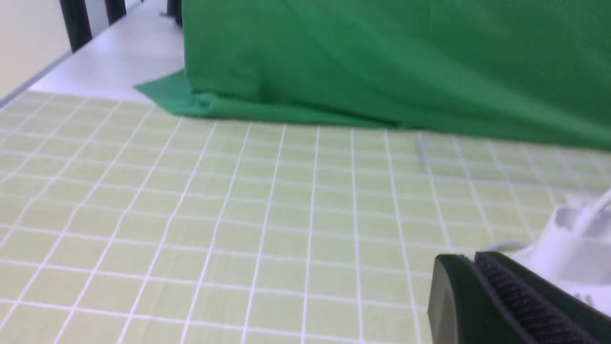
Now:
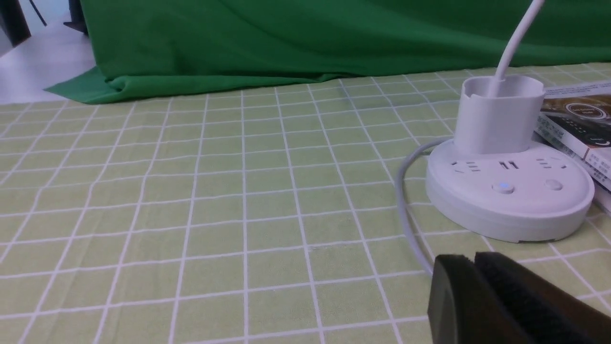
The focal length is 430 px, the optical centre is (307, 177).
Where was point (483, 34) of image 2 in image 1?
[581, 114]
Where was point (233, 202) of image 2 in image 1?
[296, 270]
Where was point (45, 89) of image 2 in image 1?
[134, 86]
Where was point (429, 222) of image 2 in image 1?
out of view
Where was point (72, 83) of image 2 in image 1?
[160, 85]
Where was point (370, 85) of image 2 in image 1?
[449, 145]
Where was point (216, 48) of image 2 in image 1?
[302, 82]
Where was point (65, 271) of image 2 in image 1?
[137, 317]
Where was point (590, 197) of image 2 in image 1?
out of view
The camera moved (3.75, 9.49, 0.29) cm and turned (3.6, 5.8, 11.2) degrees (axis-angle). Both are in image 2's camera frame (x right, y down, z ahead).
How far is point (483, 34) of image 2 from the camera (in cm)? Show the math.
In image 1: (581, 114)
Lens distortion: small
With the camera's turn undone = (581, 114) rotated by (-3.6, -5.8, -11.2) degrees = (508, 99)
Disparity in y = 99 - 34 = 65 px
Pixels from centre = 99 - 177 = -78 px
Depth = (focal length · move down - pixels from centre · move ahead) / disparity = (430 · 9.49 - (-78) · 0.29) / 65 = (4080.7 - (-22.62)) / 65 = 4103.32 / 65 = 63.1 cm
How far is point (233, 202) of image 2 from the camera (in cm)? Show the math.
In image 1: (296, 270)
Lens distortion: small
With the camera's turn undone = (296, 270) rotated by (-3.6, -5.8, -11.2) degrees = (273, 304)
Disparity in y = 304 - 202 = 102 px
Pixels from centre = 304 - 177 = 127 px
Depth = (focal length · move down - pixels from centre · move ahead) / disparity = (430 · 9.49 - 127 · 0.29) / 102 = (4080.7 - 36.83) / 102 = 4043.87 / 102 = 39.6 cm
